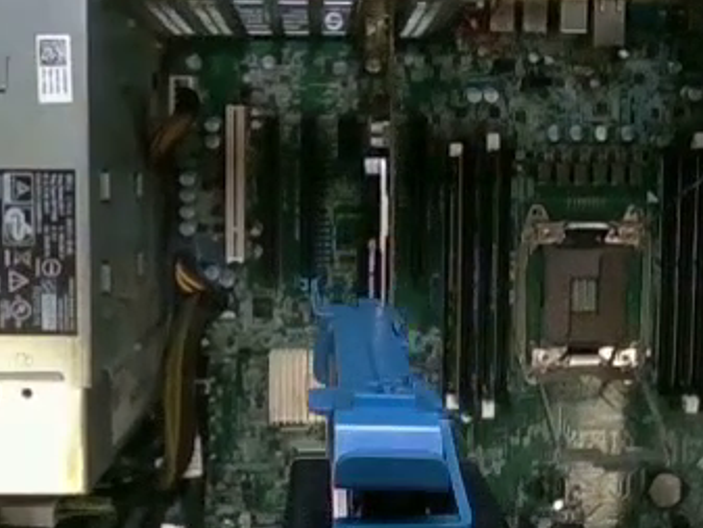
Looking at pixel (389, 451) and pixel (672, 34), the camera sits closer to pixel (389, 451).
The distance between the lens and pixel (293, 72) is 17.9 inches.
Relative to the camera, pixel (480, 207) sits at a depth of 18.1 inches.
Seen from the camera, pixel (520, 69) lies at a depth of 18.1 inches.
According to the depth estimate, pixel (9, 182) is 12.2 inches from the camera.
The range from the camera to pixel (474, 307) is 18.3 inches.
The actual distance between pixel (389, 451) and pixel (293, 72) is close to 14.2 inches.
